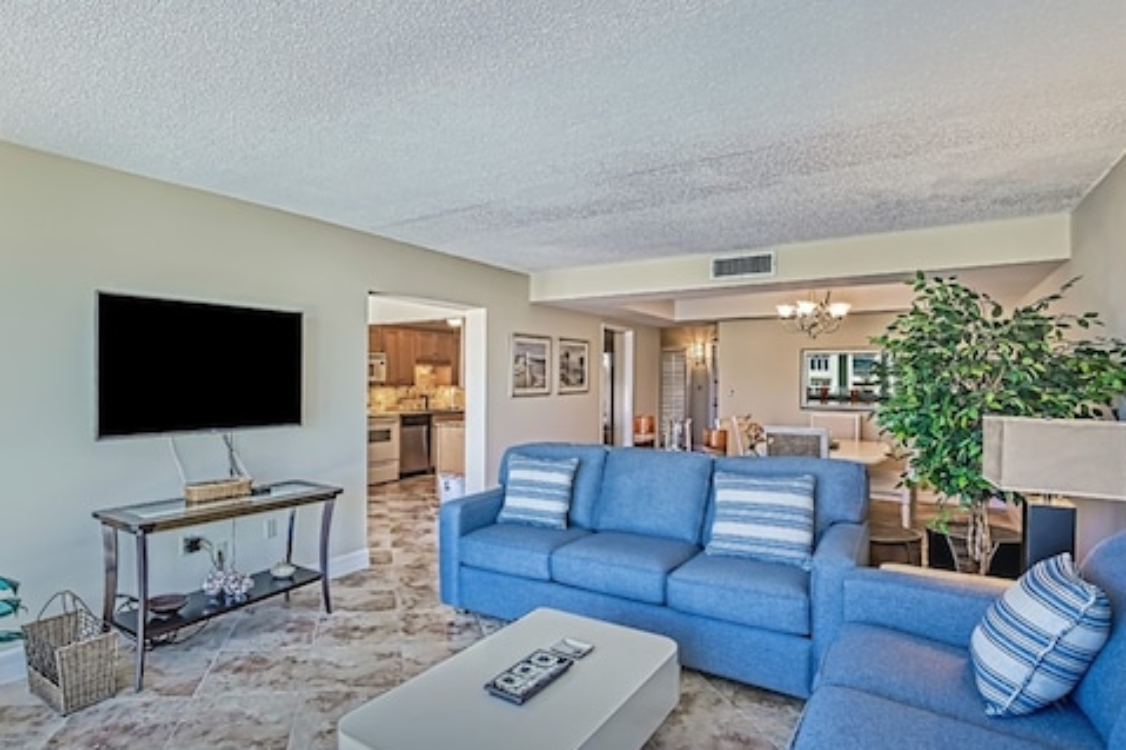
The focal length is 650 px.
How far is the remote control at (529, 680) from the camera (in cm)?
216.8
